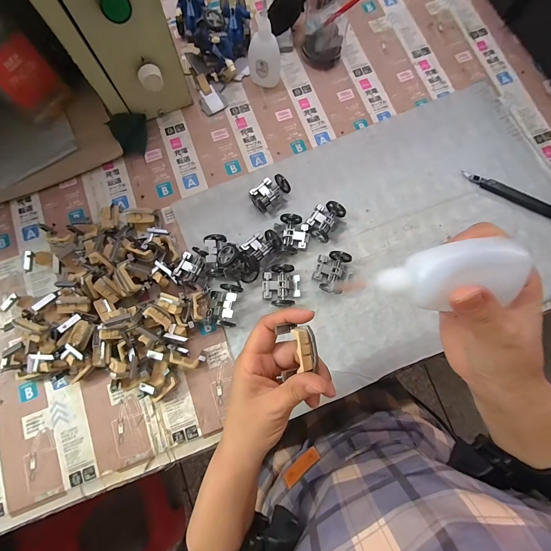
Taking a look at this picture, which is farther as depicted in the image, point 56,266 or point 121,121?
point 121,121

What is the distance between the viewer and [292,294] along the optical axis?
35.2 cm

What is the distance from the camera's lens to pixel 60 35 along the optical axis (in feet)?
0.922

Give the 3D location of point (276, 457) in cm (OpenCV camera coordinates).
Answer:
(0.1, 25.2, 39.8)

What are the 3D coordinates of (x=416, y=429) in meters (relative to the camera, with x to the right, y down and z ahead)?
(0.180, 0.196, 0.367)

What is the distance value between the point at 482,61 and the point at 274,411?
1.845 ft

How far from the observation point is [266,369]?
0.222m

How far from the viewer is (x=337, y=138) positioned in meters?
0.403

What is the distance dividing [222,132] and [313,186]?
0.150 m

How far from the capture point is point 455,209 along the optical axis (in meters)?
0.378

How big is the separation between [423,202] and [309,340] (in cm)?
28.3

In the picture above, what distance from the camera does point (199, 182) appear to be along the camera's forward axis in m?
0.388

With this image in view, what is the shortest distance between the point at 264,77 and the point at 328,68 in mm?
99

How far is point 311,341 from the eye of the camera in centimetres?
21.3

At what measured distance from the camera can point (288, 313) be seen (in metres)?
0.223

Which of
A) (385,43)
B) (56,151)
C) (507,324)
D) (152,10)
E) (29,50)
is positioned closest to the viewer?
(507,324)

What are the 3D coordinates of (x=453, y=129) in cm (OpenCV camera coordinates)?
(25.1, -20.6, 40.5)

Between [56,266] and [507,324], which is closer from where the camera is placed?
[507,324]

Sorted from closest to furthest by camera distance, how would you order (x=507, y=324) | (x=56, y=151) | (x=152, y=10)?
(x=507, y=324)
(x=152, y=10)
(x=56, y=151)

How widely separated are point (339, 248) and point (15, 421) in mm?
421

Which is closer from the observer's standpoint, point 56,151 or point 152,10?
point 152,10

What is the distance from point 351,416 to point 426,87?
0.494 meters

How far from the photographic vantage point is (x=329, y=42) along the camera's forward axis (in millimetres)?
404
